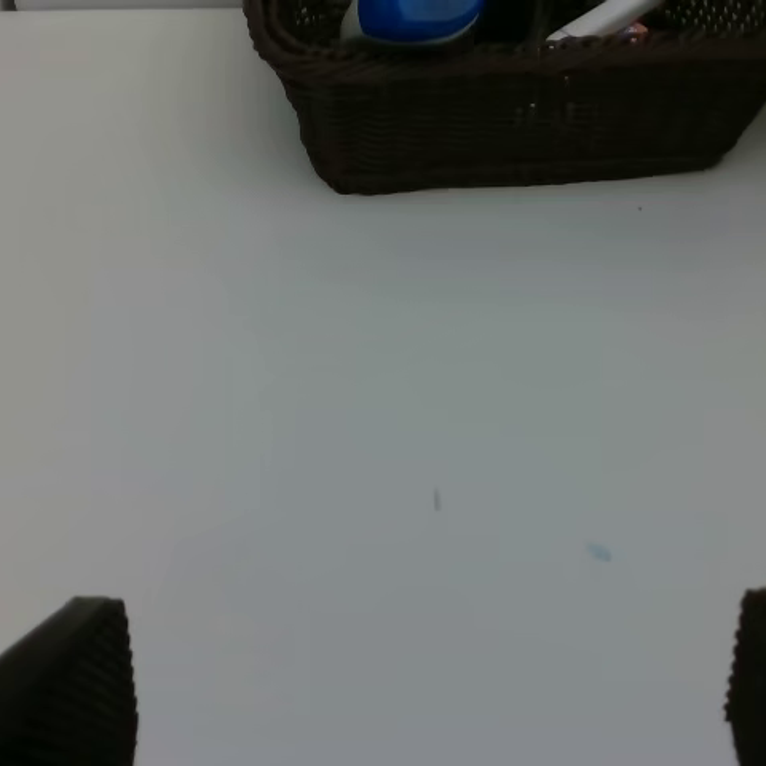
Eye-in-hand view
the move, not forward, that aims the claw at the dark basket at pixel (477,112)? Right 0.035 metres / up 0.013 metres.
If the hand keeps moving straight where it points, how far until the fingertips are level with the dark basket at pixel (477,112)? 0.399 metres.
